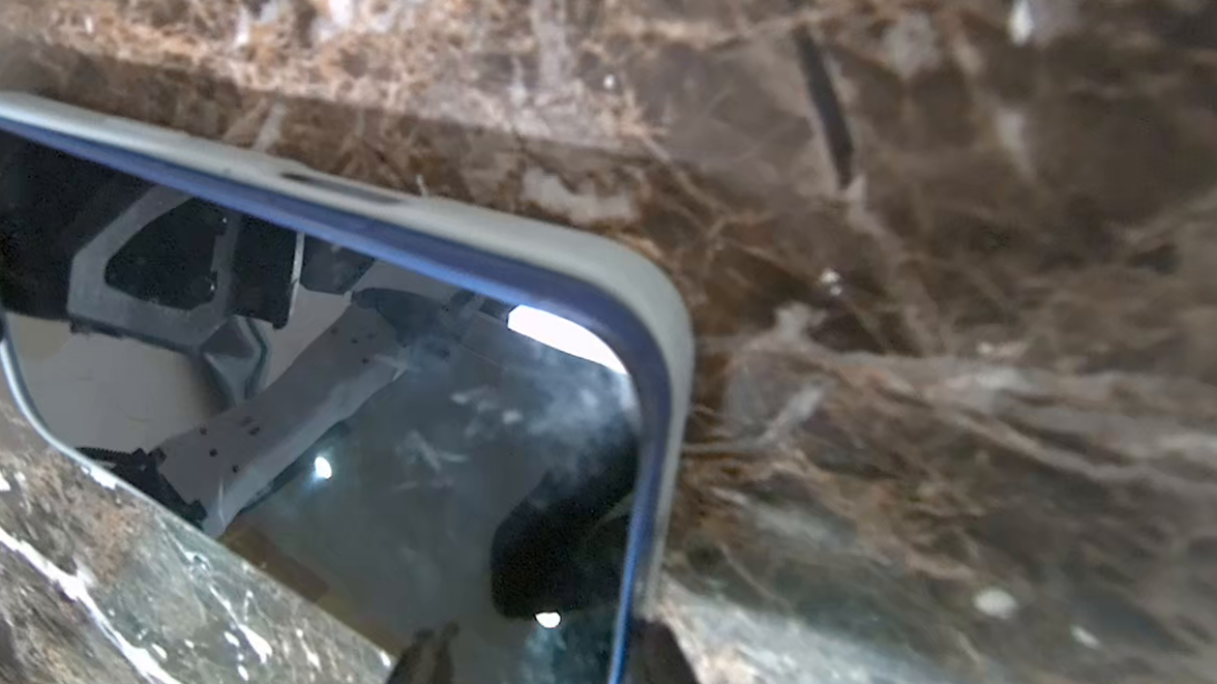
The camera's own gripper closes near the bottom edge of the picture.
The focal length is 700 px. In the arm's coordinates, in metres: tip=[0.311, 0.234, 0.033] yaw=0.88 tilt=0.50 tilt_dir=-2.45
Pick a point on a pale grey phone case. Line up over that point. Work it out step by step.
Pale grey phone case: at (671, 353)
Spot straight below the gripper: (557, 621)
Gap right in the image ≈ 0.013 m
Gap up in the image ≈ 0.042 m
Image right, in the arm's axes = (cos(yaw), sin(yaw)) = (cos(0.88), sin(0.88)) = (0.637, 0.771)
Image up, in the arm's axes = (-sin(yaw), cos(yaw)) = (-0.771, 0.637)
Move = gap right × image right + gap up × image up = 0.013 × (0.637, 0.771) + 0.042 × (-0.771, 0.637) = (-0.024, 0.037) m
Goal = tip + move = (0.311, 0.234) + (-0.024, 0.037) = (0.287, 0.271) m
Length of the move = √((-0.024)² + 0.037²) = 0.044 m
Lined up to begin with (within 0.02 m)? 0.044 ≥ 0.02, so no
